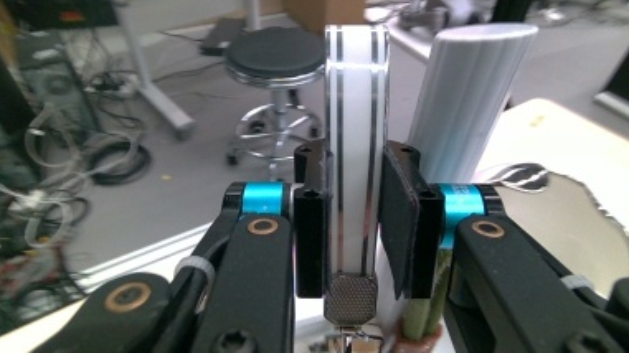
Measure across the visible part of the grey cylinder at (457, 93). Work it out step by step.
Actual size ≈ 2.0 cm
Edges: (424, 79), (501, 112)
Size in the image = √((501 − 424)² + (112 − 79)²) = 84 px
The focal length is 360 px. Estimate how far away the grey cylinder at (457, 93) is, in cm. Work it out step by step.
Distance from the camera = focal length × actual size ÷ size in the image = 360 × 2.0 ÷ 84 = 8.6 cm
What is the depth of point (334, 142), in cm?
8.3
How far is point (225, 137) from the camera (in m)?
1.454
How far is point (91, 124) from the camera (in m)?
1.368
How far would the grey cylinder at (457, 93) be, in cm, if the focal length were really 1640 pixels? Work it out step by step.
Distance from the camera = focal length × actual size ÷ size in the image = 1640 × 2.0 ÷ 84 = 39.0 cm
